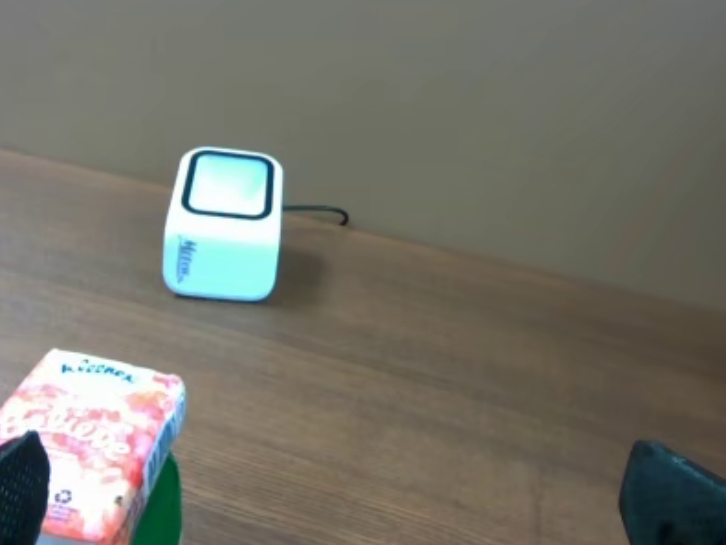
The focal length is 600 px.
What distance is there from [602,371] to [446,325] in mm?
125

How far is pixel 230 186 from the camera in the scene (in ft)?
1.599

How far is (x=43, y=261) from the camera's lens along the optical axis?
47.7 cm

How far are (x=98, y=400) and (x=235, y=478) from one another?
14.2 cm

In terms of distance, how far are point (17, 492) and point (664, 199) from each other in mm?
599

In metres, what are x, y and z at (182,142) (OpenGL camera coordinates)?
(-0.198, 0.142, -0.636)

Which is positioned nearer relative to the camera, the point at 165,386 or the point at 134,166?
the point at 165,386

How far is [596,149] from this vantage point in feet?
1.841

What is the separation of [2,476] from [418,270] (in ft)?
1.661

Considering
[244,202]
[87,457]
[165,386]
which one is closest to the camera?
[87,457]

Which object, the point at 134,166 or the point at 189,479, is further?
the point at 134,166

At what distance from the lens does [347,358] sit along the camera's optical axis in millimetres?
432

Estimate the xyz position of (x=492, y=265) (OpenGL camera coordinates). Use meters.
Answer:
(0.130, 0.008, -0.610)

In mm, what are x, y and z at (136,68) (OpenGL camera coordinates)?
(-239, 215, -608)

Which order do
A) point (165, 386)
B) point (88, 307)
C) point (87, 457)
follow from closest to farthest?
point (87, 457) → point (165, 386) → point (88, 307)

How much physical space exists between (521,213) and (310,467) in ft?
1.202

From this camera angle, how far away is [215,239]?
0.450 meters

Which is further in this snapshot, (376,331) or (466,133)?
(466,133)

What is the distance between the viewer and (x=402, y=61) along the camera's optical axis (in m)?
0.557

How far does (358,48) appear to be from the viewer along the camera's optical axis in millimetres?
559

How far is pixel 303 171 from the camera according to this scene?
2.055ft

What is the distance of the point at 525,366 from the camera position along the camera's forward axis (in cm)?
46.5

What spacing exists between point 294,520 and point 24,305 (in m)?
0.261
